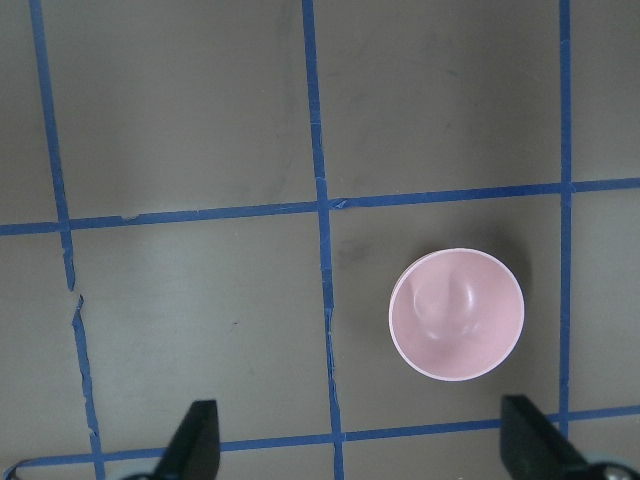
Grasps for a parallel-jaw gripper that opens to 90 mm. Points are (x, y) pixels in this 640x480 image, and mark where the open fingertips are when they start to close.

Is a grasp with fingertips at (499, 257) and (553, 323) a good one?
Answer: No

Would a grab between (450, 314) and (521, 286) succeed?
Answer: Yes

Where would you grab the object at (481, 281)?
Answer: [[454, 303], [502, 253]]

